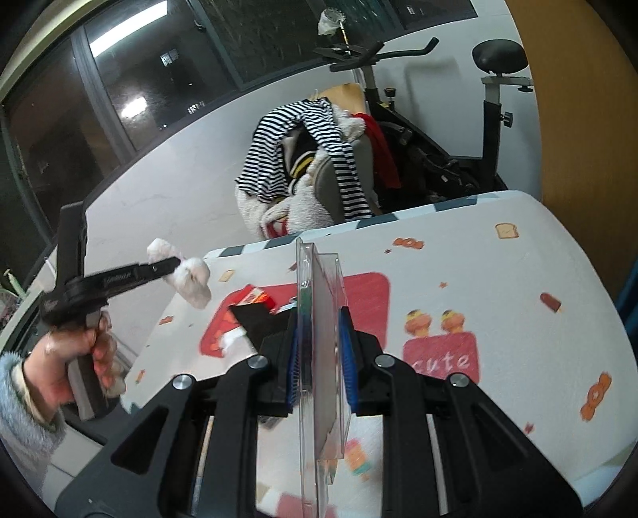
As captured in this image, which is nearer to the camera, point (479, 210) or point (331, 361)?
point (331, 361)

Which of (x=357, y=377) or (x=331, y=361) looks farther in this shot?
(x=331, y=361)

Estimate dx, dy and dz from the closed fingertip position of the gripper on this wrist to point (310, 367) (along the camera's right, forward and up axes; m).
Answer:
(-0.005, -0.027, -0.014)

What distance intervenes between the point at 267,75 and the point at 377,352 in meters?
1.528

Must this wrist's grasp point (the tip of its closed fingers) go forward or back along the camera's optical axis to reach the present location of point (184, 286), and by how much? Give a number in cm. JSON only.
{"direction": "forward", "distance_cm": 12.4}

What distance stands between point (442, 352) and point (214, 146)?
3.966 feet

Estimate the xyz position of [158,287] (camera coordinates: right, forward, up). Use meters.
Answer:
(-0.859, 1.097, -0.171)

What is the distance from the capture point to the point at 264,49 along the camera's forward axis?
111.0cm

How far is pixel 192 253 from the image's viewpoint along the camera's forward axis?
3.767 feet

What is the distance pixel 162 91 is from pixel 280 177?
36.25 inches

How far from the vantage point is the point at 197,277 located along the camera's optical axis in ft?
0.858

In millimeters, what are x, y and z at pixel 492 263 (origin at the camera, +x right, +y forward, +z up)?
(264, 307, -13)

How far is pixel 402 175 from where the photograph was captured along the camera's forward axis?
3.224 feet

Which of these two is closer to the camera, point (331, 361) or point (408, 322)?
point (331, 361)

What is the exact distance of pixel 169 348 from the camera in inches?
18.66

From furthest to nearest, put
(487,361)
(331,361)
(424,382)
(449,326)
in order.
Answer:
(449,326) → (487,361) → (331,361) → (424,382)

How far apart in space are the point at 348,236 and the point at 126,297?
1.236m

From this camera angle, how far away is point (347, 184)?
742 millimetres

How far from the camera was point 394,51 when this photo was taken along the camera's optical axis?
865 millimetres

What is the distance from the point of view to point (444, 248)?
0.379m

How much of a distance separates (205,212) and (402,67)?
1.268 metres

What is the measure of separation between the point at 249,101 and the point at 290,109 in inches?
16.36

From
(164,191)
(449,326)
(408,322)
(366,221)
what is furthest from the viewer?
(164,191)

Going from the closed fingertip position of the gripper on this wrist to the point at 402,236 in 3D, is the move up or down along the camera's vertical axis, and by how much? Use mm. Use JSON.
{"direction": "up", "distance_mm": 73}

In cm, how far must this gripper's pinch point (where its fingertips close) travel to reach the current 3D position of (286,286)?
36.5

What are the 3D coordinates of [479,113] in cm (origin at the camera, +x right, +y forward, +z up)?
(70.2, 77.0, 62.0)

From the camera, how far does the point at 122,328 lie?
102.9cm
